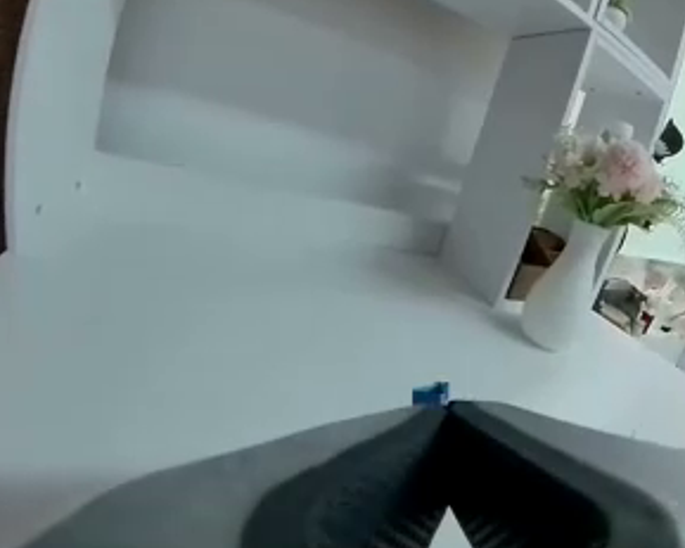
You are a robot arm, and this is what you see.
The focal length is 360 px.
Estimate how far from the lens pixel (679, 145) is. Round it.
approximately 127 cm
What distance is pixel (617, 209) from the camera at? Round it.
approximately 38 cm
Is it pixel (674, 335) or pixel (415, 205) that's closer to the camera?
pixel (415, 205)
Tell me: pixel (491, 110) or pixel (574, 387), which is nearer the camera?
pixel (574, 387)
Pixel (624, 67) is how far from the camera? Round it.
approximately 43 cm
